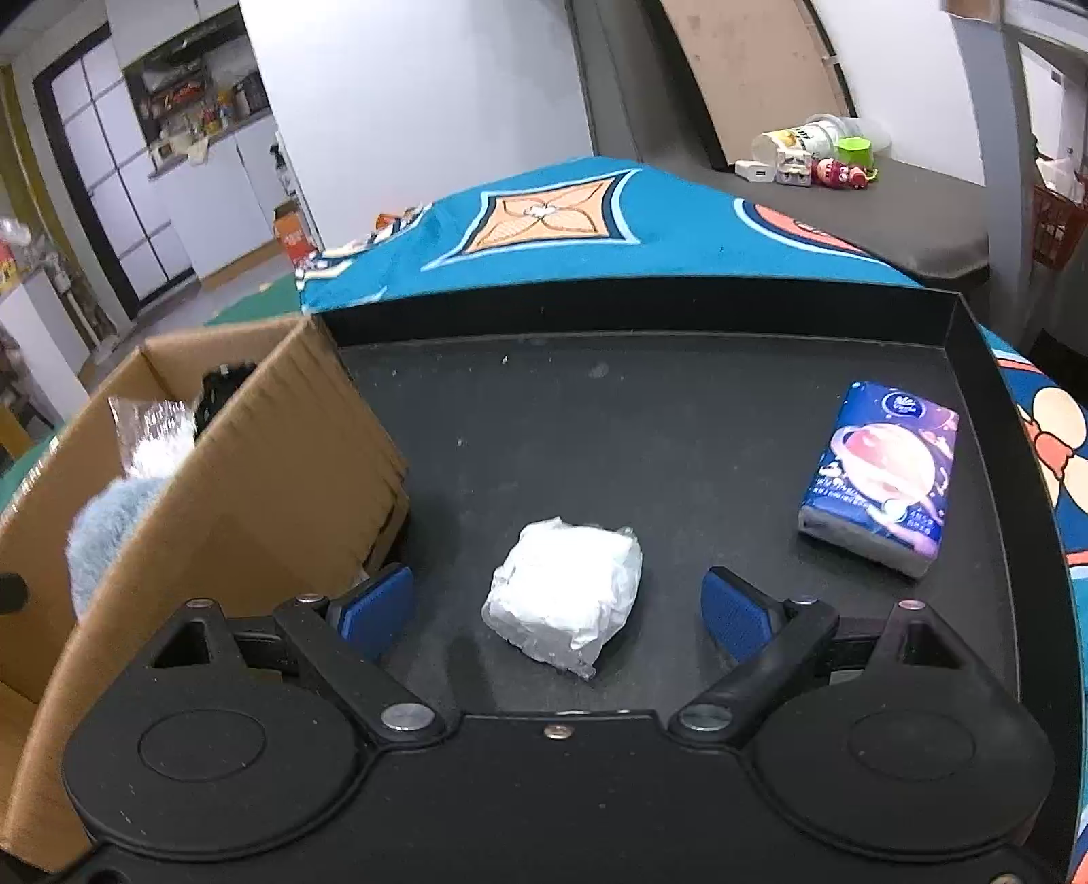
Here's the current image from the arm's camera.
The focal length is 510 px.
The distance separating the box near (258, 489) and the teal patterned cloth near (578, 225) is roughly 14 inches.
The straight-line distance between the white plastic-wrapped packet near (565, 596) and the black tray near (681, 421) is 4 inches.
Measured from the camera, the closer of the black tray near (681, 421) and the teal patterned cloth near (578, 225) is the black tray.
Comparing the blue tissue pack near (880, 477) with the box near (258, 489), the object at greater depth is the blue tissue pack.
